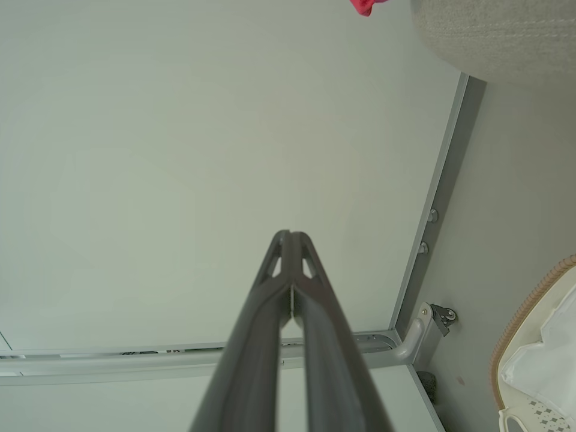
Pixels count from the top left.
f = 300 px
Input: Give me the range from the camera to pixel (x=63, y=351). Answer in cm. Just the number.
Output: 86.1
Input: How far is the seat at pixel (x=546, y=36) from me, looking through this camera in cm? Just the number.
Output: 17.2
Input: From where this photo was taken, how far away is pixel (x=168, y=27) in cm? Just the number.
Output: 51.6
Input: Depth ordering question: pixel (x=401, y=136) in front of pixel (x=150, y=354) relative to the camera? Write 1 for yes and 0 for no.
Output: 1
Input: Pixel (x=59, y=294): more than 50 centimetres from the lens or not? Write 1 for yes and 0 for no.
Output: 1
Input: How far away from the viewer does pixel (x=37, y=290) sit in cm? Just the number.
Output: 74.9
